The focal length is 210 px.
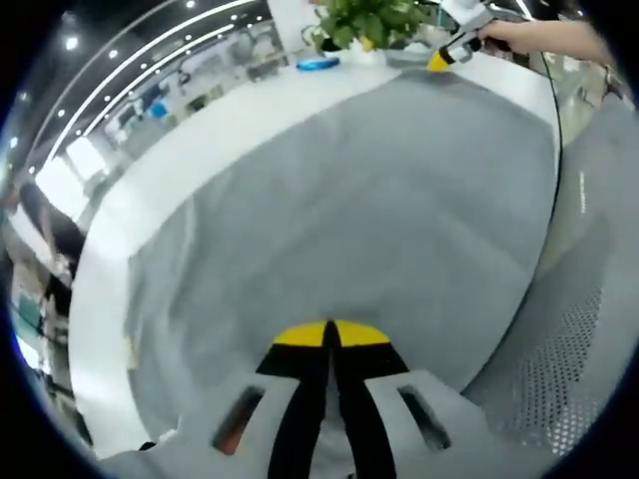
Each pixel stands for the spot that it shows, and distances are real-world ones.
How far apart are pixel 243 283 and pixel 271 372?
0.104 m

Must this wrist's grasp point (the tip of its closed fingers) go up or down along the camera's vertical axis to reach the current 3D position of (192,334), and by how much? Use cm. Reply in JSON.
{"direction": "down", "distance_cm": 3.6}

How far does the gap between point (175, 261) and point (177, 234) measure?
0.047 m

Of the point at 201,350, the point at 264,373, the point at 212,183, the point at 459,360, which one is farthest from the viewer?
the point at 212,183

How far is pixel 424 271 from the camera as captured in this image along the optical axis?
12.9 centimetres

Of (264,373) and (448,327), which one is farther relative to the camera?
(448,327)

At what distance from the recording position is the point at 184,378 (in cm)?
11.4

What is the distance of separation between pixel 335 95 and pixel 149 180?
0.525 meters

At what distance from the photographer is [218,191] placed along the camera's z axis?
24.9 cm

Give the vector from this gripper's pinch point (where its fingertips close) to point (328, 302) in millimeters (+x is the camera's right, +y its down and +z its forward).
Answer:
(4, -5, 9)

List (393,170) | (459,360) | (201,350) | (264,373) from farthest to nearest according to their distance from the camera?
(393,170)
(201,350)
(459,360)
(264,373)

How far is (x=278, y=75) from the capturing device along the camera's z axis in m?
0.726

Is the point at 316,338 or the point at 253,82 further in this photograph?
the point at 253,82

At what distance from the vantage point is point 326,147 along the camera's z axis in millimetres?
242

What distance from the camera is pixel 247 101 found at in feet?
1.777

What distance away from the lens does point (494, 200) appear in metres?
0.144

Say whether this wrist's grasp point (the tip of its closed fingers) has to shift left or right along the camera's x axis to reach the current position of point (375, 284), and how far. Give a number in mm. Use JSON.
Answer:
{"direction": "right", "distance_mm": 34}

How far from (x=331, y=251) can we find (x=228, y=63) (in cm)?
366.6

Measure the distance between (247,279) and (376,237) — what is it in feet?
0.349

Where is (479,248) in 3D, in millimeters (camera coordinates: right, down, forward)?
(111, 12, 125)

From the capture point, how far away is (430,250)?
0.136 meters

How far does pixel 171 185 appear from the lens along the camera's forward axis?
32.3 centimetres

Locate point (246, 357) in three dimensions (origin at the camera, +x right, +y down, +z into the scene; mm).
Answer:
(-56, 86, 120)

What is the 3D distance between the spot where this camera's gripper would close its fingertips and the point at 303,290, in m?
0.025

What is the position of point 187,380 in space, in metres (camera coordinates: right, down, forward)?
(-0.115, 0.121, 0.113)

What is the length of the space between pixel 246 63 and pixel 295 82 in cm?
280.3

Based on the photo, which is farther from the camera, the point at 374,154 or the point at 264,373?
the point at 374,154
